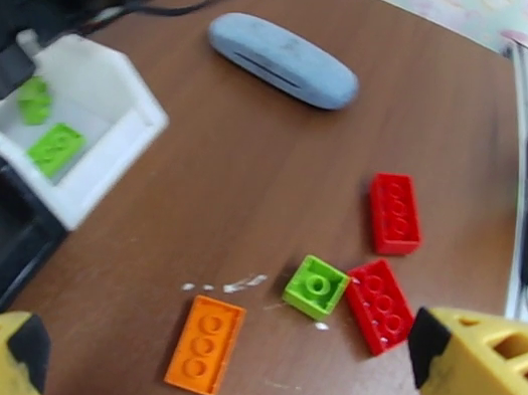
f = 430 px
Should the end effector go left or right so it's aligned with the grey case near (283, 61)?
Going by the photo, right.
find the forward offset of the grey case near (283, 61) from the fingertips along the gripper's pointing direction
Around 317 millimetres forward.
